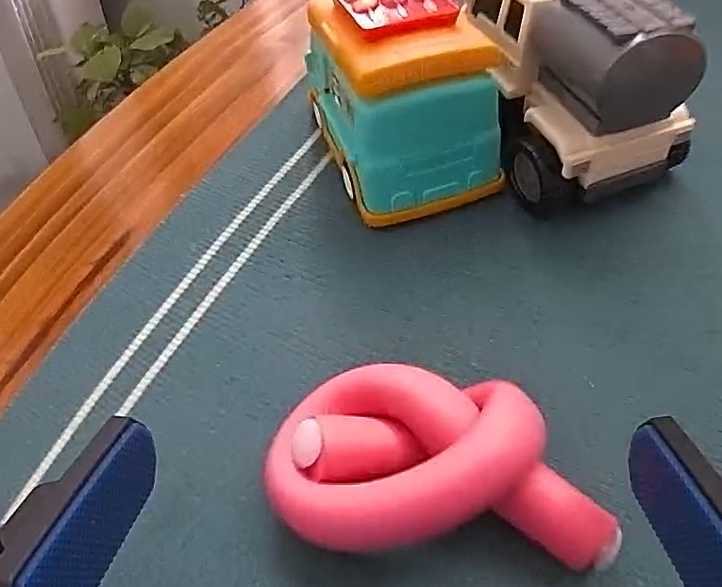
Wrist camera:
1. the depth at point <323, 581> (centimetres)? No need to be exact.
About 13 cm.
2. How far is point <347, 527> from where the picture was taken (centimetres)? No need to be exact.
About 12 cm.
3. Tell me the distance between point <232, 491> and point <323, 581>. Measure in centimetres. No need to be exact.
About 3 cm.
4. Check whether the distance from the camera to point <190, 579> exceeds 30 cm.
No.
